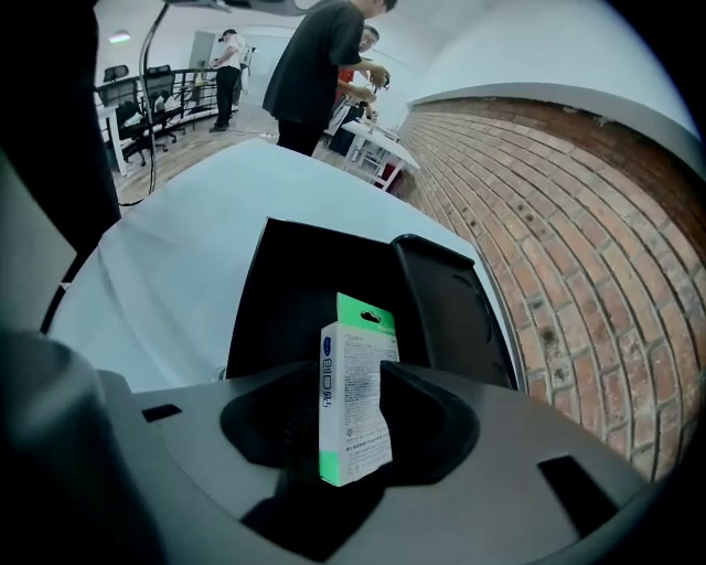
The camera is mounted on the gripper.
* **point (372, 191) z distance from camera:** 0.370 meters
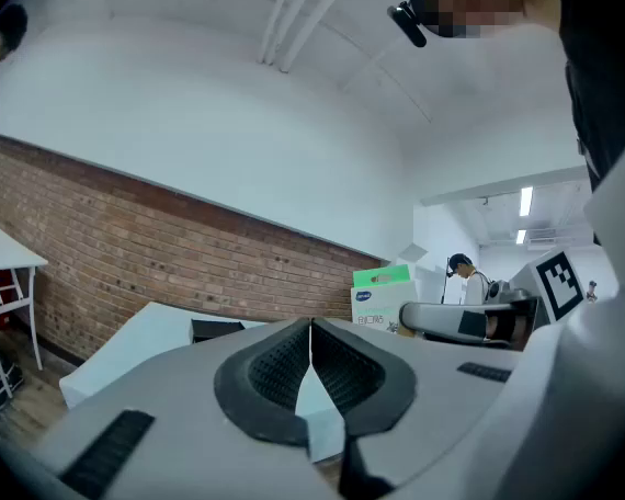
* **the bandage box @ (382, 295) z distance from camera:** 0.174 meters
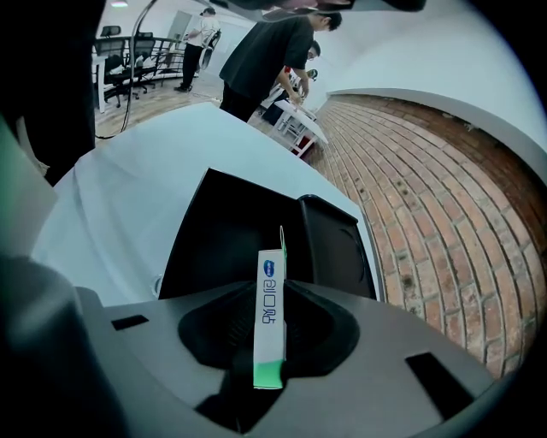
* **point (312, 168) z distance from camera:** 0.438 meters
